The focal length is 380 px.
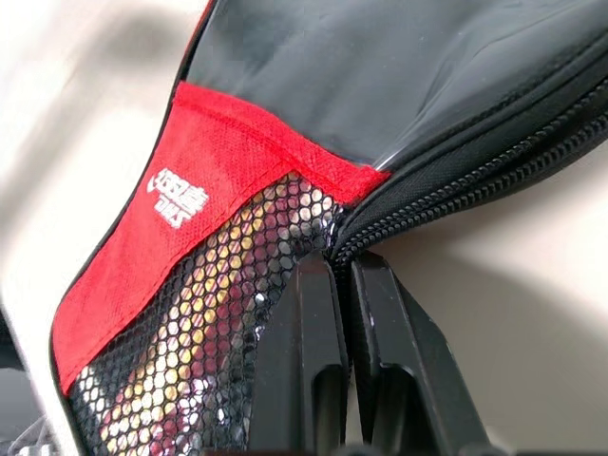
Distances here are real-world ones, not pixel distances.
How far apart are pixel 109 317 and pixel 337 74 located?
0.389 feet

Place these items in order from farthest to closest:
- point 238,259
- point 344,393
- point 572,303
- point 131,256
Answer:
point 131,256 → point 238,259 → point 572,303 → point 344,393

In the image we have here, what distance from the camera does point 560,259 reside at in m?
0.09

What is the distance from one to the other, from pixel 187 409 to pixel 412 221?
0.264ft

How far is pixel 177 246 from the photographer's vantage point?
12.6 centimetres

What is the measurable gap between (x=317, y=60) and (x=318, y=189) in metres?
0.05

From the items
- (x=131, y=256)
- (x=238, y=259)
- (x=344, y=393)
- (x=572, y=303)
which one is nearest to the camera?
(x=344, y=393)

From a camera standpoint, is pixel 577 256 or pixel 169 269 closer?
pixel 577 256

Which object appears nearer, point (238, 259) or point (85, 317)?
point (238, 259)

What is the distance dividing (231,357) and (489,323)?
0.07m

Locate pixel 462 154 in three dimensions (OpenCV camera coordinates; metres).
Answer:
(0.033, -0.015, 0.076)

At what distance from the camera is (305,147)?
0.11 m

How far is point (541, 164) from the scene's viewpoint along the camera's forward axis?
73 millimetres

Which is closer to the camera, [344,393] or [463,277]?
[344,393]

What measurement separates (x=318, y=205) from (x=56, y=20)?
351 millimetres

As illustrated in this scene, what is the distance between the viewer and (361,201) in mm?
87

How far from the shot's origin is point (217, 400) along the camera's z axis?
0.322 feet

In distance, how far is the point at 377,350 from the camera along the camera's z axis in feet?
0.20

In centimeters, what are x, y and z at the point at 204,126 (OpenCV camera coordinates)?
(-3.6, -3.8, 13.9)

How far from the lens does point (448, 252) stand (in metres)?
0.10

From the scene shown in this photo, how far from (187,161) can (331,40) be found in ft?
0.22

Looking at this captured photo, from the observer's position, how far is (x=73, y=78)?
0.851ft

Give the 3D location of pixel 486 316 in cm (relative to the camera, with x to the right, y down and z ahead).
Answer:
(4.4, 2.1, 8.8)
